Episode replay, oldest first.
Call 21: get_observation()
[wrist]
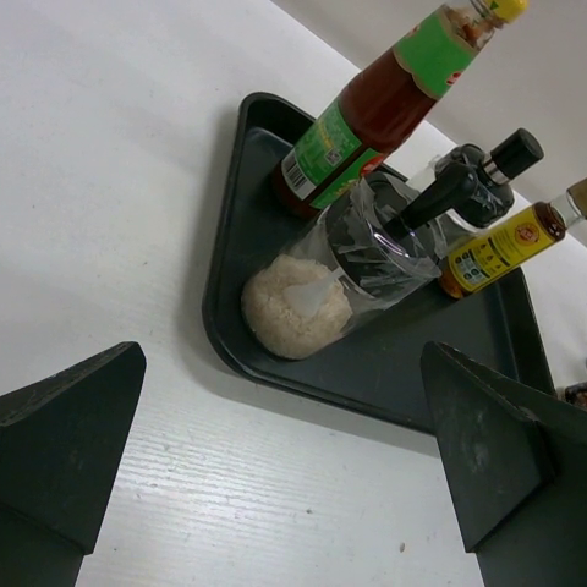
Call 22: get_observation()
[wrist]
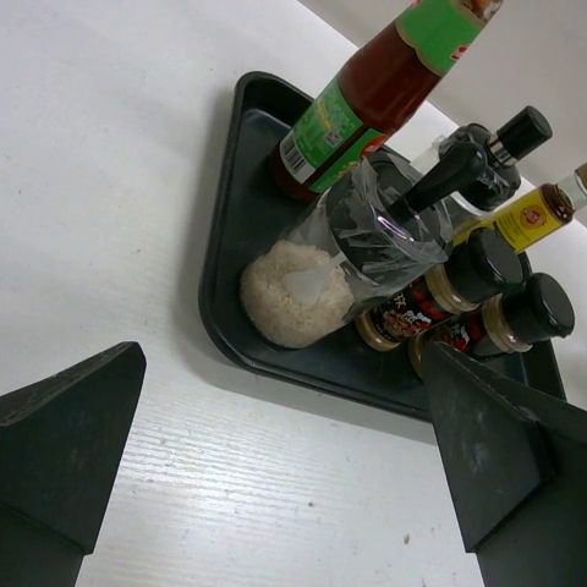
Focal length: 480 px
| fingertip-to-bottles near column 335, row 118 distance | 19.6cm. |
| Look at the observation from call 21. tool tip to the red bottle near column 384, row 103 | 19.8cm. |
